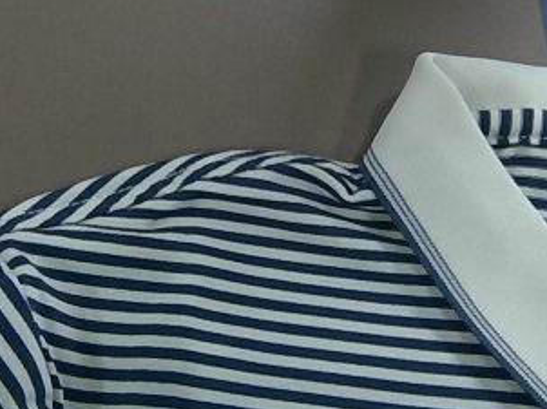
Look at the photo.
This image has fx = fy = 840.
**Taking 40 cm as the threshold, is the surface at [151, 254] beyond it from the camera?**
no

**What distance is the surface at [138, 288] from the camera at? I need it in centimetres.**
23.4 cm

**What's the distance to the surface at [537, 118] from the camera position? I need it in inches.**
10.5 in

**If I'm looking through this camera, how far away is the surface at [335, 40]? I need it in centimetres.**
27.6 cm

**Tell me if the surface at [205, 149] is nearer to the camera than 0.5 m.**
yes

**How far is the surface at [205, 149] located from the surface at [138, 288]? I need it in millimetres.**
48 mm

